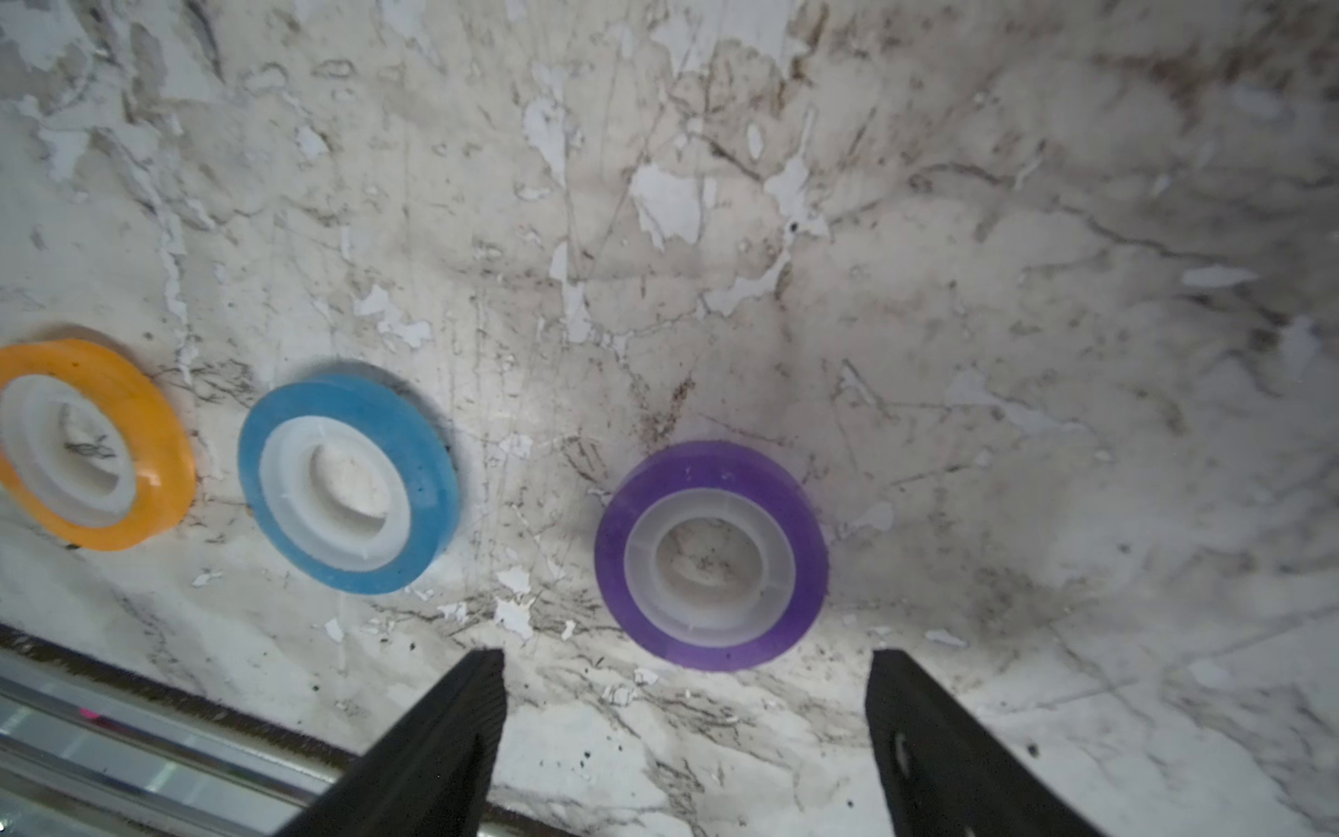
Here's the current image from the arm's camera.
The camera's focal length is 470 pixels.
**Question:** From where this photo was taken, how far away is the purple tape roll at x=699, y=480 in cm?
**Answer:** The purple tape roll at x=699, y=480 appears at a camera distance of 10 centimeters.

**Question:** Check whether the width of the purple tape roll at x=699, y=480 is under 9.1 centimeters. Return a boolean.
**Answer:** true

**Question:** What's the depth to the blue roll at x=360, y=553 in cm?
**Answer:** Relative to the camera, the blue roll at x=360, y=553 sits at a depth of 12 centimeters.

